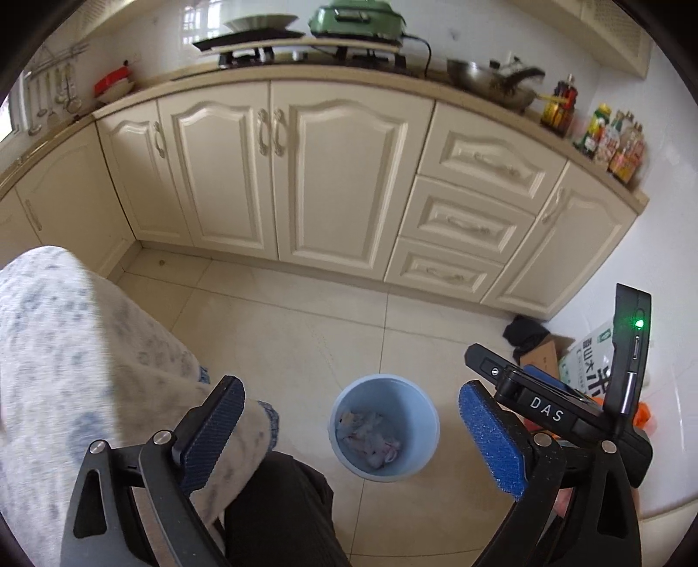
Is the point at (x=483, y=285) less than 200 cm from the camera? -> yes
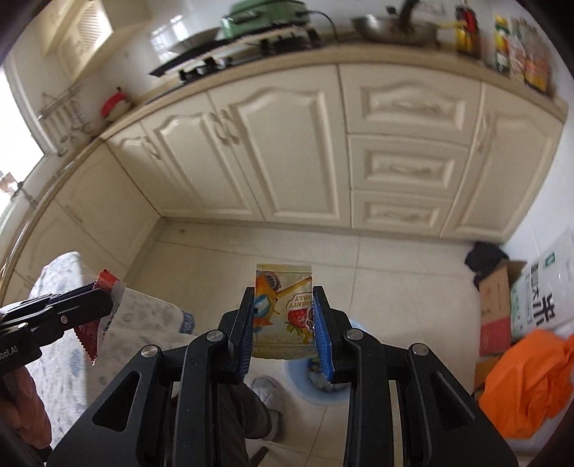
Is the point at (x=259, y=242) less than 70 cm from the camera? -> no
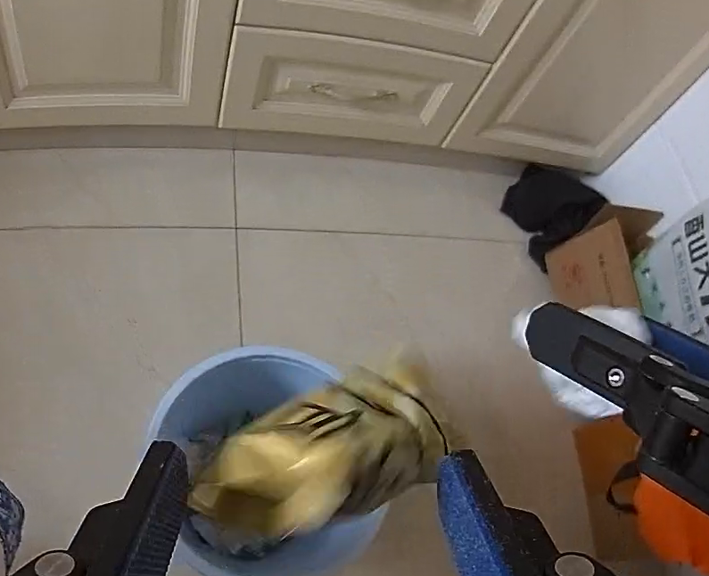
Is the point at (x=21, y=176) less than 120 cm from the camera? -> yes
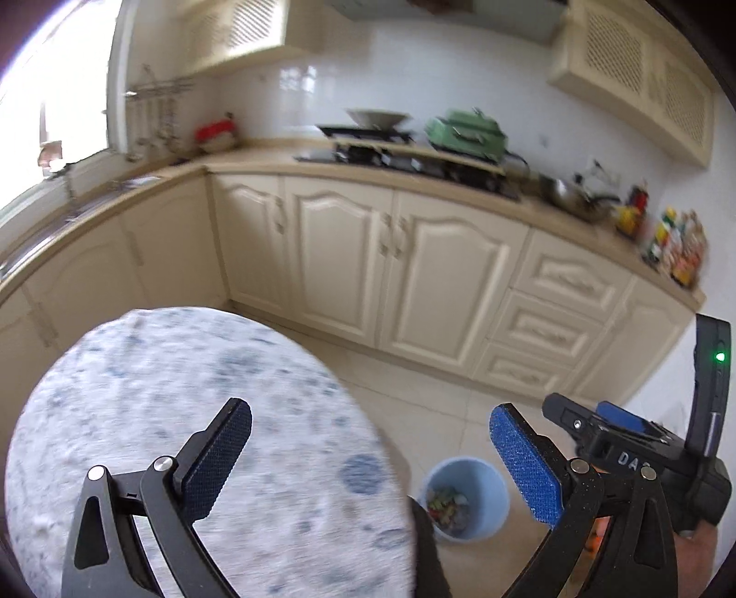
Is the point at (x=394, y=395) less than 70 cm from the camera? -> no
